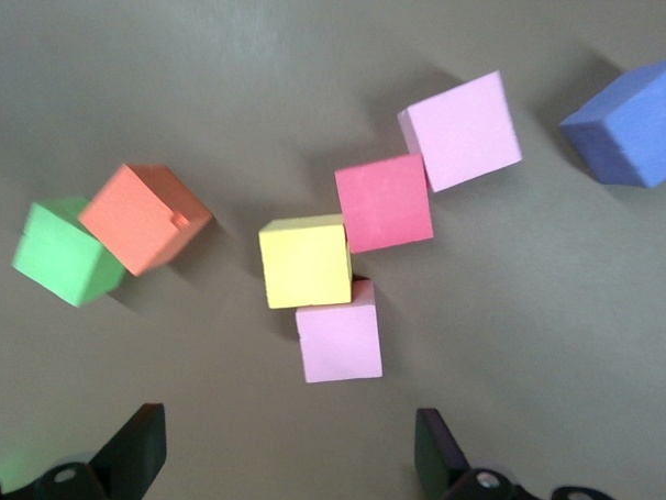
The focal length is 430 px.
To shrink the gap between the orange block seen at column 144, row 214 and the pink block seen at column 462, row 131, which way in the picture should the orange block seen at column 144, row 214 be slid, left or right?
right
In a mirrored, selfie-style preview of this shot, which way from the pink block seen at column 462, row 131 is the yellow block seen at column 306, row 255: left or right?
right
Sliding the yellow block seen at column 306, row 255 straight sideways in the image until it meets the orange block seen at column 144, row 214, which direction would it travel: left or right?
left
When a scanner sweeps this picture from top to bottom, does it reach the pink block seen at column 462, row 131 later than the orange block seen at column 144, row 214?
no
